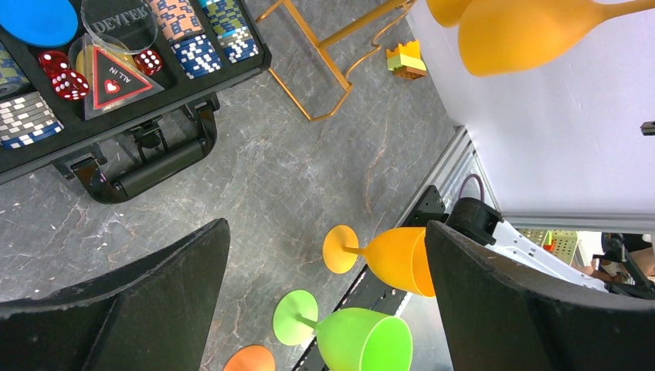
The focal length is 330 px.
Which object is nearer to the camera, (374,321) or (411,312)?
(374,321)

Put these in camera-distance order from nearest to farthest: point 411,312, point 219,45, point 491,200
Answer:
point 219,45 < point 411,312 < point 491,200

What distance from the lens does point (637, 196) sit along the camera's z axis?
26.63 inches

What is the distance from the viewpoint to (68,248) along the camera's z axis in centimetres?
30.6

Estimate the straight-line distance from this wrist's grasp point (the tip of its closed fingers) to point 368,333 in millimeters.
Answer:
219

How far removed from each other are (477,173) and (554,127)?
0.20 m

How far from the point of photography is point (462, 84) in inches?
29.15

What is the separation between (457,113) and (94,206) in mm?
730

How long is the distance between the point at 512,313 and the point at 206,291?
0.323 feet

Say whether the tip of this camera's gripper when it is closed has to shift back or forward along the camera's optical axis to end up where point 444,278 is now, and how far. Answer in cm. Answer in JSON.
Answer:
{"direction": "back", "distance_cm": 2.5}

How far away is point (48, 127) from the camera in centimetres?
25.2

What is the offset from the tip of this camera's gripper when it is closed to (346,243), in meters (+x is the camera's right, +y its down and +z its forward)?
(0.024, 0.072, 0.383)

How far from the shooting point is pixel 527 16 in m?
0.30

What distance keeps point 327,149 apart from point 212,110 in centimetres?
20.3

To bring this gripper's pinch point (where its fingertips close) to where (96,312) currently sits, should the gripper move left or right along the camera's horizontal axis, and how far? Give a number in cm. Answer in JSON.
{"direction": "left", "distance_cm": 4.4}

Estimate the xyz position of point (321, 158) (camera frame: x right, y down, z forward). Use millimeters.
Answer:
(-17, -42, 509)

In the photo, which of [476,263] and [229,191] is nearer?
[476,263]

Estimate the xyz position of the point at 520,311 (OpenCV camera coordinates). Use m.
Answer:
(0.043, 0.029, 0.076)

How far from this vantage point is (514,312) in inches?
3.08

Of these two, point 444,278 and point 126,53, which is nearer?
point 444,278

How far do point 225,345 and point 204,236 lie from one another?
0.34 m

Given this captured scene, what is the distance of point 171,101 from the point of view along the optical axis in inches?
12.69

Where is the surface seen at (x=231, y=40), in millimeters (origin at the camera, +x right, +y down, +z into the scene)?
(-108, -156, 355)

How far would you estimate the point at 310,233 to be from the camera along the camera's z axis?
0.49 metres

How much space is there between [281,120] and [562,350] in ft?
1.43

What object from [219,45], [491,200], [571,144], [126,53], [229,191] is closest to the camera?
[126,53]

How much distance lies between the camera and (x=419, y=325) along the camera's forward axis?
64.5 centimetres
